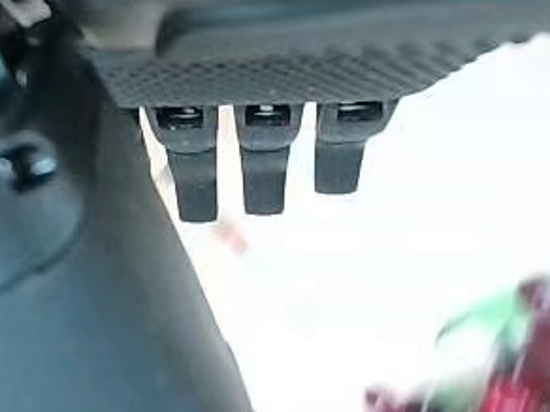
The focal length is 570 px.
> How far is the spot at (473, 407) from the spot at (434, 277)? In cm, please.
5.4
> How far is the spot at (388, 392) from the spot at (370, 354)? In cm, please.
1.9
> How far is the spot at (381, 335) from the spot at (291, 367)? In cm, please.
5.1
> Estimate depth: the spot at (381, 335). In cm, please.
25.7
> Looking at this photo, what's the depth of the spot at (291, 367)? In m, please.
0.281
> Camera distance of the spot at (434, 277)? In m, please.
0.248
